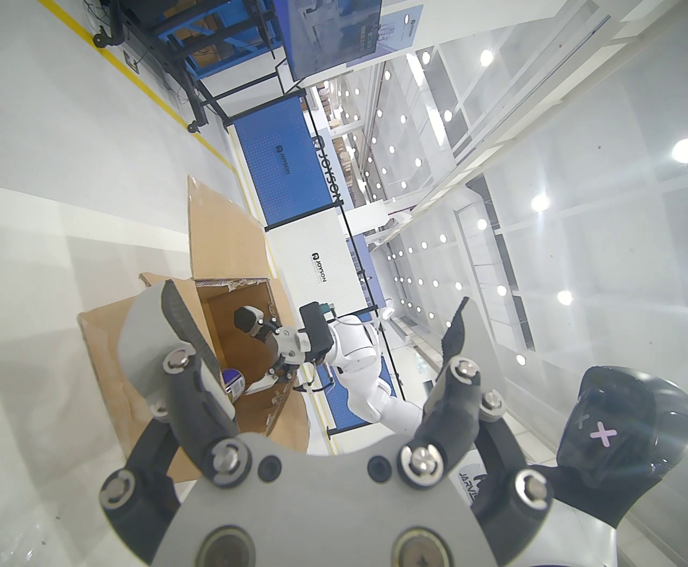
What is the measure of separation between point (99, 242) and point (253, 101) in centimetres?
366.4

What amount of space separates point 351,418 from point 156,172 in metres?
3.452

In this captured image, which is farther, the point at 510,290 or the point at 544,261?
the point at 510,290

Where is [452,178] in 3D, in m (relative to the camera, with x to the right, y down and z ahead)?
(2.406, -2.128, 4.916)

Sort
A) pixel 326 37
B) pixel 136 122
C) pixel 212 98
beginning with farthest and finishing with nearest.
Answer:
pixel 212 98 → pixel 326 37 → pixel 136 122

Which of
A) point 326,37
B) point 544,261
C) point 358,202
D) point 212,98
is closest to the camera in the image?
point 326,37

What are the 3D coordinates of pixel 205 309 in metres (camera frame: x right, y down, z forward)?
(-0.281, 0.048, 0.583)

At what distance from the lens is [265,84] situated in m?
2.944

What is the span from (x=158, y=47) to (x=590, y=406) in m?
2.893

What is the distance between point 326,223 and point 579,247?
380.2cm

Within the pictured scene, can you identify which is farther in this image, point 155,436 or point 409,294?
point 409,294

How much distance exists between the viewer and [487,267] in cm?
539.5

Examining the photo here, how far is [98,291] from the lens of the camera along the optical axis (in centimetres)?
33.5

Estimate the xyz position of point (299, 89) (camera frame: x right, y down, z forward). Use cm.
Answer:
(-37.1, -246.4, 310.2)

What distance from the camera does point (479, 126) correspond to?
427.1 centimetres

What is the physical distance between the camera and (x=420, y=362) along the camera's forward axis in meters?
6.505

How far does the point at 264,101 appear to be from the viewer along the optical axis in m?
3.182

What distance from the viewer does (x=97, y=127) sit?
1.175 metres

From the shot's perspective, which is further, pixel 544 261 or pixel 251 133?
pixel 544 261

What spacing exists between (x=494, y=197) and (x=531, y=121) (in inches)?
55.41

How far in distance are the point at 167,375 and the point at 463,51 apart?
18.949 ft

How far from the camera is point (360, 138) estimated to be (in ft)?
21.675

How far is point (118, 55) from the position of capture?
4.794 feet
